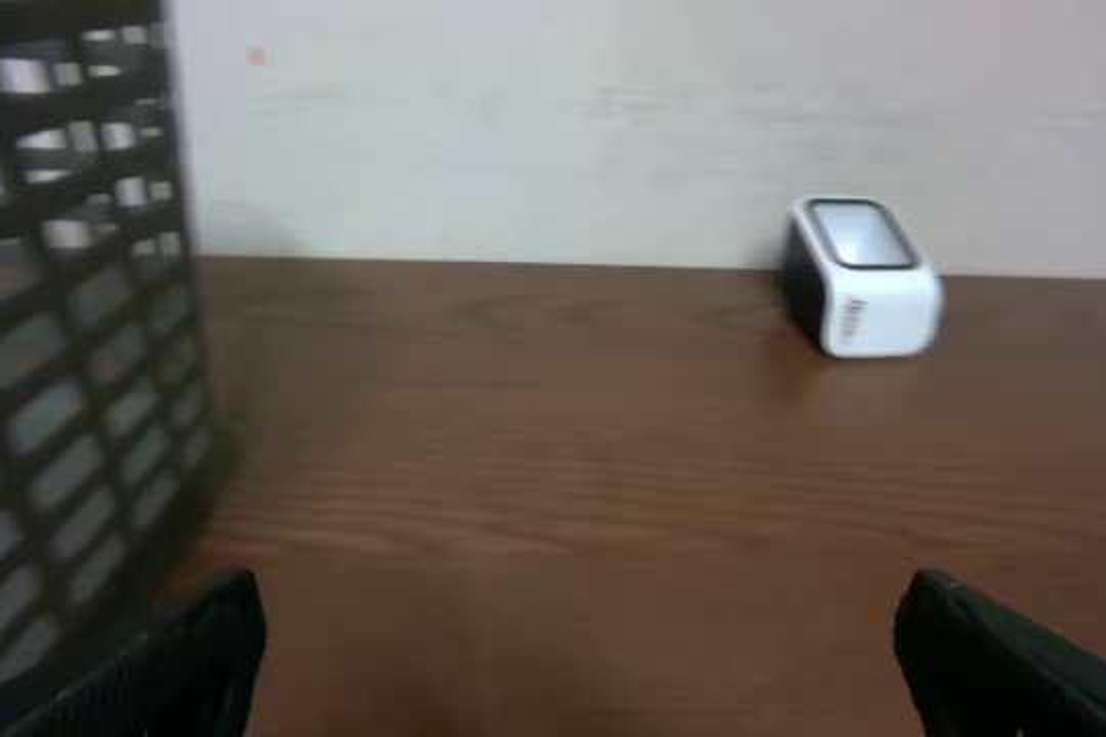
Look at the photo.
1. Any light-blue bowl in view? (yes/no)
No.
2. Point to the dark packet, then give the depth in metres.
Not in frame.
